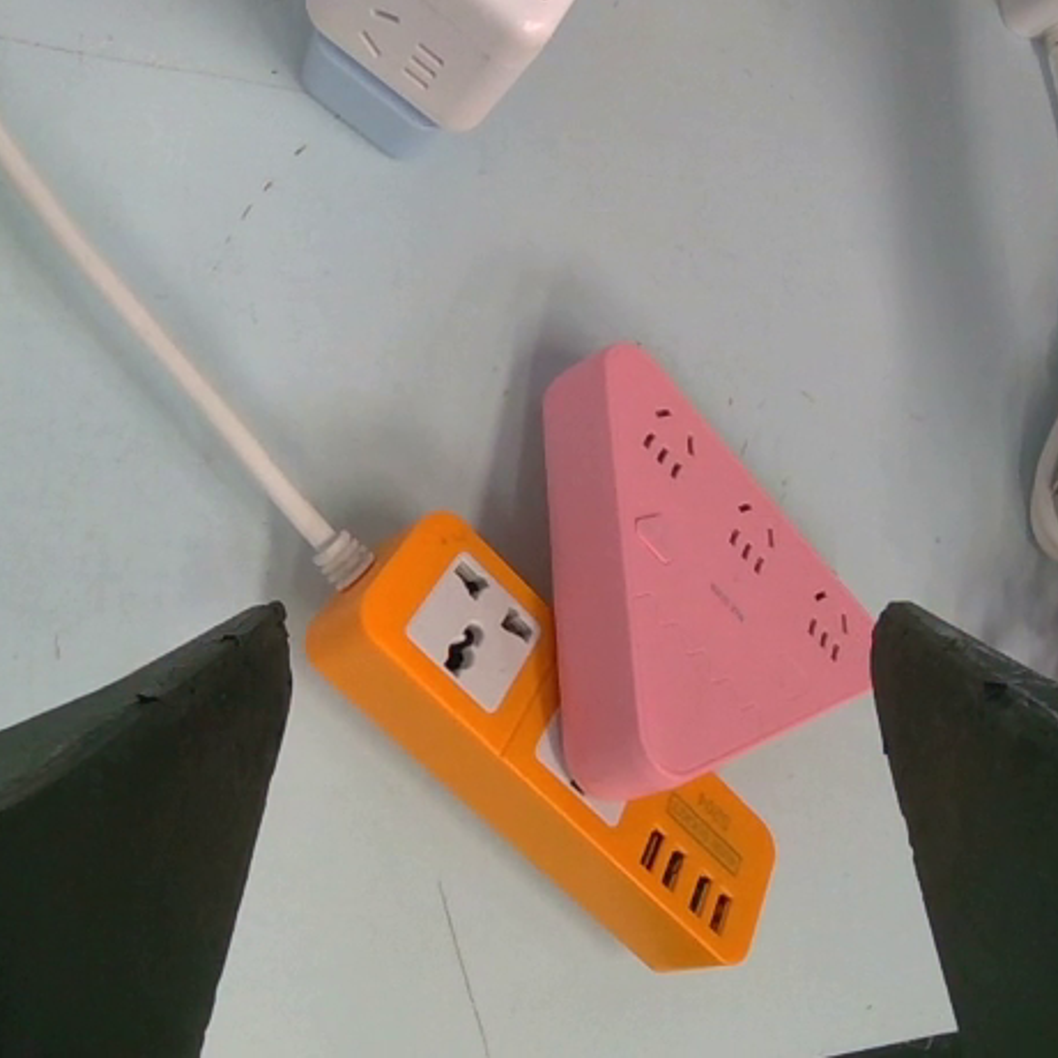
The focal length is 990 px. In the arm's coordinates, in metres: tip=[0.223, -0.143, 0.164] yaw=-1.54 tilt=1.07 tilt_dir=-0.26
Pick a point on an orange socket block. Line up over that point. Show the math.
Orange socket block: at (658, 861)
Going straight down, the gripper lands at: (376, 634)
Offset right in the picture ≈ 0.085 m
Offset up in the picture ≈ -0.066 m
Picture right, in the arm's axes = (cos(yaw), sin(yaw)) = (cos(-1.54), sin(-1.54)) = (0.031, -1.000)
Picture up, in the arm's axes = (-sin(yaw), cos(yaw)) = (1.000, 0.031)
Move = offset right × picture right + offset up × picture up = 0.085 × (0.031, -1.000) + (-0.066) × (1.000, 0.031) = (-0.063, -0.087) m
Target = tip + move = (0.223, -0.143) + (-0.063, -0.087) = (0.160, -0.230) m
Length of the move = √((-0.063)² + (-0.087)²) = 0.107 m
Lined up already (within 0.02 m)? 0.107 ≥ 0.02, so no
